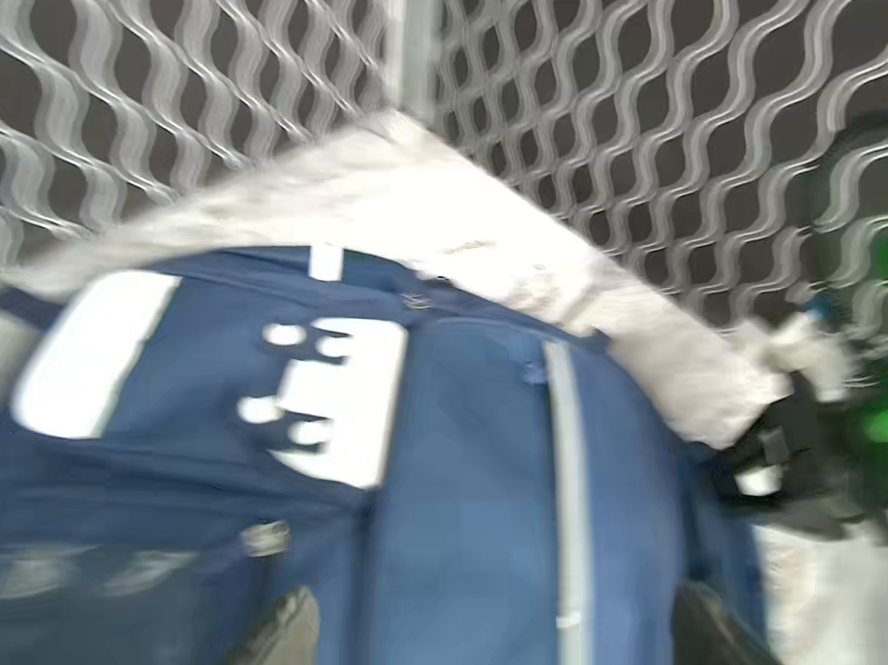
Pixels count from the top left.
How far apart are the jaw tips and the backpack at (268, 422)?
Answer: around 9.7 inches
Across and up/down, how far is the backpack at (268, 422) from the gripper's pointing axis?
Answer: left: 5.5 inches, down: 3.5 inches
